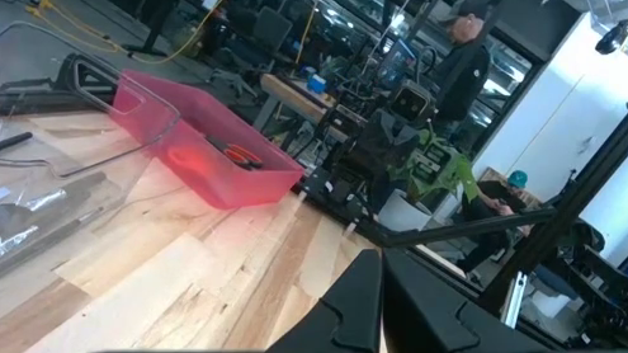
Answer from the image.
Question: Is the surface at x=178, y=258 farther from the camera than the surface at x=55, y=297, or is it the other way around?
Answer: The surface at x=178, y=258.

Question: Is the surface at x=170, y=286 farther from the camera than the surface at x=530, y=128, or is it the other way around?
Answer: The surface at x=530, y=128.

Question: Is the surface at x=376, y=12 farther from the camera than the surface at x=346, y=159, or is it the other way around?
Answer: The surface at x=376, y=12.

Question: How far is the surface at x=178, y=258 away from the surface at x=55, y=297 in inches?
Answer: Roughly 4.8 inches.

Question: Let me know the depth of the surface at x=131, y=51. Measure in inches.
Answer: Roughly 157.8 inches.

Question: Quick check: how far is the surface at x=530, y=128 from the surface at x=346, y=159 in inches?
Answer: Roughly 143.3 inches.

